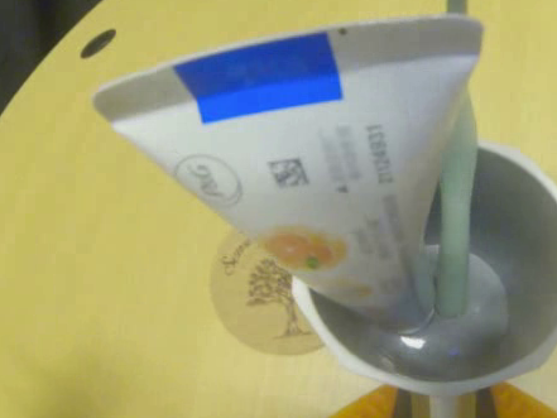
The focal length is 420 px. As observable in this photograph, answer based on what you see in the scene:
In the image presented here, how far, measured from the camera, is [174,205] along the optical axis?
0.894 feet

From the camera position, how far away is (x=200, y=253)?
24.8 cm

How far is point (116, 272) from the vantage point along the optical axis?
26.8cm

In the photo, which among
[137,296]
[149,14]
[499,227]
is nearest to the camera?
[499,227]

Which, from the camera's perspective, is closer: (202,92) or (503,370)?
(202,92)

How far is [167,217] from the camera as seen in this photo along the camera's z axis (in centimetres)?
27.0

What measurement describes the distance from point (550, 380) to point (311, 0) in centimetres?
38.9

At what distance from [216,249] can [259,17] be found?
0.25 meters

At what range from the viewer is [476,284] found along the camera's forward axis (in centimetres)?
14.0

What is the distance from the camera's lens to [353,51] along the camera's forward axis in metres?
0.04

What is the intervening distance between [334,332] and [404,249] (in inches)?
1.34

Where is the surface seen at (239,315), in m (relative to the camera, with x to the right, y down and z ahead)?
(-0.025, 0.064, 0.219)

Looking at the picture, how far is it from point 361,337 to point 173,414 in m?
0.17

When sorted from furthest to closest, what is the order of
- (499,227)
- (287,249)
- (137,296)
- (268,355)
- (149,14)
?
(149,14)
(137,296)
(268,355)
(499,227)
(287,249)

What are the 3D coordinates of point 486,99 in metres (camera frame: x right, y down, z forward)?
(0.130, -0.084, 0.230)

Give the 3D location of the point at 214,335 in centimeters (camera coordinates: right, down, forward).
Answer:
(-4.1, 7.9, 22.2)

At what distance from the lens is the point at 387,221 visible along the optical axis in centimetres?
6.0

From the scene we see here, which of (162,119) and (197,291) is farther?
(197,291)

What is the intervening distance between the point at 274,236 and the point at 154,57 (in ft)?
1.25

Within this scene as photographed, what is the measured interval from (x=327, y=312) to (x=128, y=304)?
198 millimetres

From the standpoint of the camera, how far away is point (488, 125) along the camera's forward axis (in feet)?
0.73

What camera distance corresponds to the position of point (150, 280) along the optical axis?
0.833ft
